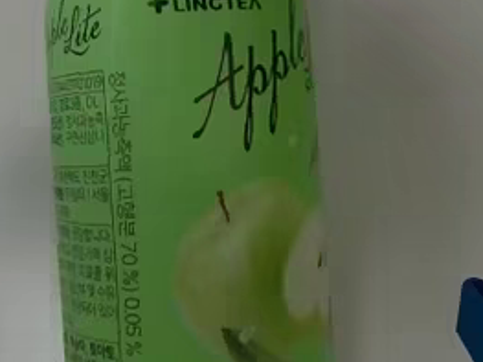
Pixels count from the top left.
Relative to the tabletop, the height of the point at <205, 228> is sixty-four millimetres.
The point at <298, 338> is fifty-six millimetres above the tabletop.
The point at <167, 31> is sixty-four millimetres above the tabletop.
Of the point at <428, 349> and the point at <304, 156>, the point at <304, 156> is higher.
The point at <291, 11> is fifty-one millimetres above the tabletop.
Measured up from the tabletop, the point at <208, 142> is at sixty-four millimetres.
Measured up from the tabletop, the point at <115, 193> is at sixty-two millimetres.
